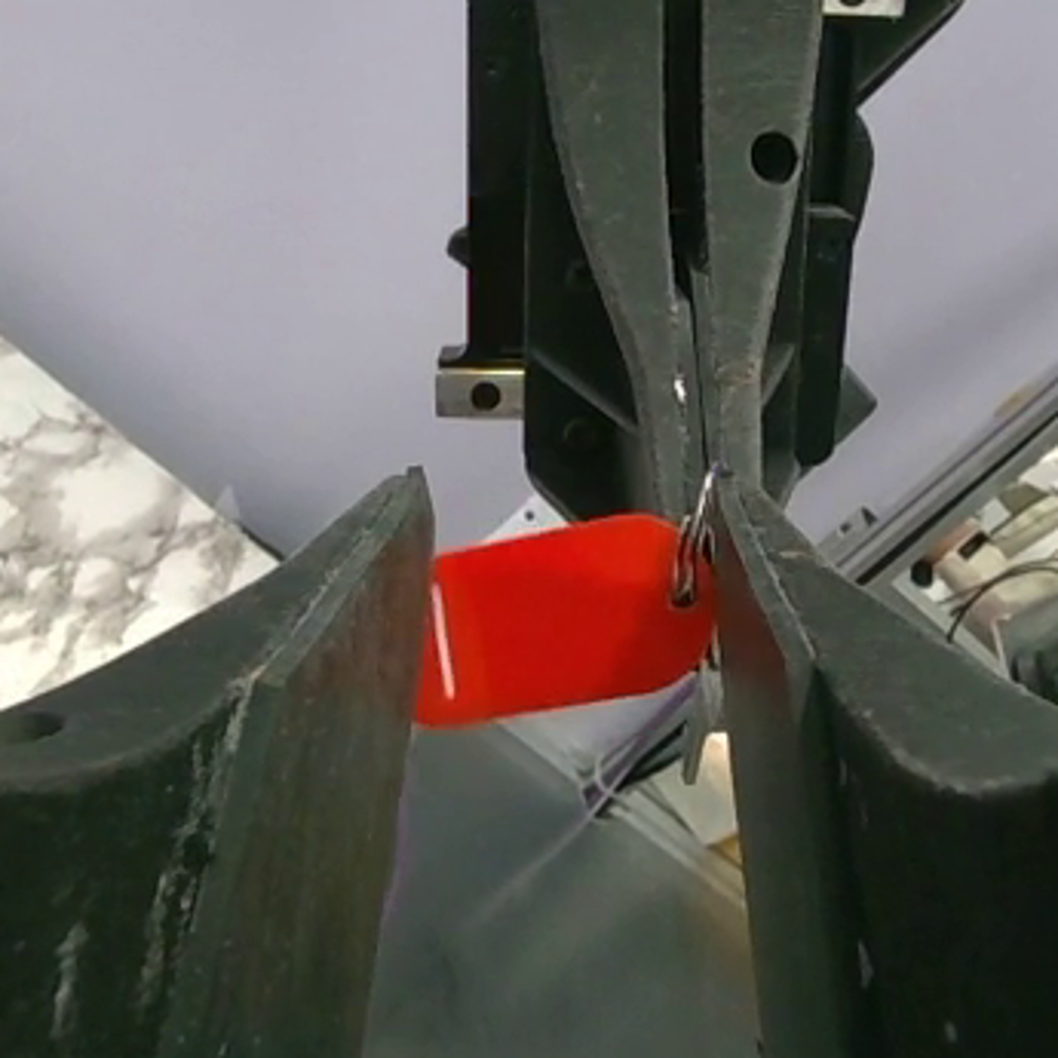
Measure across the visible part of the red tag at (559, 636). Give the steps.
Real size ≈ 2.1 cm
Edge pixels: (541, 535), (572, 704)
Size in pixels = sqrt((572 - 541)^2 + (704 - 535)^2) = 172 px
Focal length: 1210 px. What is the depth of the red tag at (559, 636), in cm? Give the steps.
Depth = focal length * real size / size in pixels = 1210 * 2.1 / 172 = 14.8 cm
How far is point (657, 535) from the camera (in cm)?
15.3
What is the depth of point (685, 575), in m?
0.151
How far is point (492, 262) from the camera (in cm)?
22.8
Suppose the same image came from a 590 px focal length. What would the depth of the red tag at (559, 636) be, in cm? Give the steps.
Depth = focal length * real size / size in pixels = 590 * 2.1 / 172 = 7.2 cm
